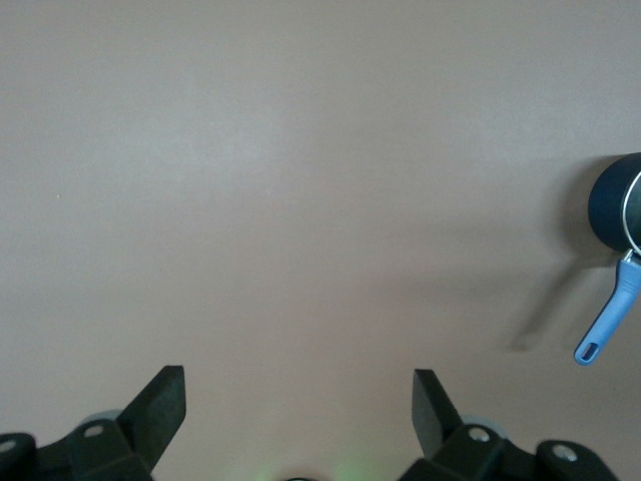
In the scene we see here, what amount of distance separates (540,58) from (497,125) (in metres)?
0.11

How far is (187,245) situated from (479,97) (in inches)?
20.47

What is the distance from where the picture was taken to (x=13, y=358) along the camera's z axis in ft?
2.26

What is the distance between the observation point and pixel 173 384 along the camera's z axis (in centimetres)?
13.9

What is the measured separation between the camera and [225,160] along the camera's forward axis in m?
0.62

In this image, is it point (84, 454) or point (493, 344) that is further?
point (493, 344)

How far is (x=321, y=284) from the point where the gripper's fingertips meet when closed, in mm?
485

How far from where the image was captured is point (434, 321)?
2.147 ft

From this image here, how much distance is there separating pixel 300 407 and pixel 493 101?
0.60 meters

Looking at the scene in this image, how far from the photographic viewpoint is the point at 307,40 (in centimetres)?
58.7

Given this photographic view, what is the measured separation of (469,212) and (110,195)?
0.58 m

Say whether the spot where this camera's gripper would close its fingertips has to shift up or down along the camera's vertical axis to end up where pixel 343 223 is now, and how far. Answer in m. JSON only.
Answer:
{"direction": "up", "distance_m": 0.096}

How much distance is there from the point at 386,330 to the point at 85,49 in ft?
2.16

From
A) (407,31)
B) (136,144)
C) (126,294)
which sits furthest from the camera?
(126,294)

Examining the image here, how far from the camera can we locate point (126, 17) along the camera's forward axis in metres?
0.59

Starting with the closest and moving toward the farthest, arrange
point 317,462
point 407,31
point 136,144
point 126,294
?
point 407,31
point 136,144
point 126,294
point 317,462

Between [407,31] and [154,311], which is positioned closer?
[407,31]

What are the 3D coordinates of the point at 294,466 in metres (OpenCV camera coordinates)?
(-0.053, 0.407, 0.708)

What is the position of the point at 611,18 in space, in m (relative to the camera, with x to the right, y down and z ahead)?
(0.424, -0.333, 0.569)

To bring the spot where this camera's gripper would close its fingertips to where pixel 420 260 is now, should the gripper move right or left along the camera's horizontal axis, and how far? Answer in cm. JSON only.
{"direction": "right", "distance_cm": 16.9}

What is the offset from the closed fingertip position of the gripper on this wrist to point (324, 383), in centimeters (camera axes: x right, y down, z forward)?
(1.1, 18.0, 51.5)

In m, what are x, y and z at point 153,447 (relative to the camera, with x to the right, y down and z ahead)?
(-0.057, 0.068, 0.129)

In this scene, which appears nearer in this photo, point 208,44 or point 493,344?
point 208,44

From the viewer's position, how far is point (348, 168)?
0.62m

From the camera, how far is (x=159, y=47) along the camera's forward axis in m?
0.59

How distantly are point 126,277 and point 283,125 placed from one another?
1.207ft

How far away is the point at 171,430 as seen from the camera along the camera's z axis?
0.448 ft
